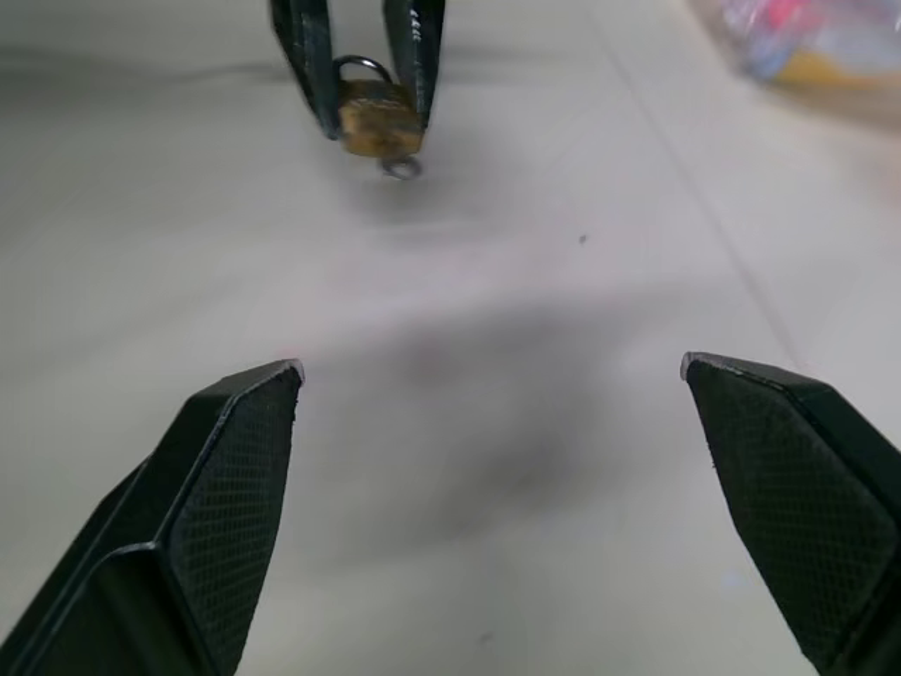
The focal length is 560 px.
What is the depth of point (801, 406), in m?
0.07
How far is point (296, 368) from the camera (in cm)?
9.9
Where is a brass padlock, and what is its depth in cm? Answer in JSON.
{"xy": [383, 130], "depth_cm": 16.5}
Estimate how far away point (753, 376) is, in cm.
8.2
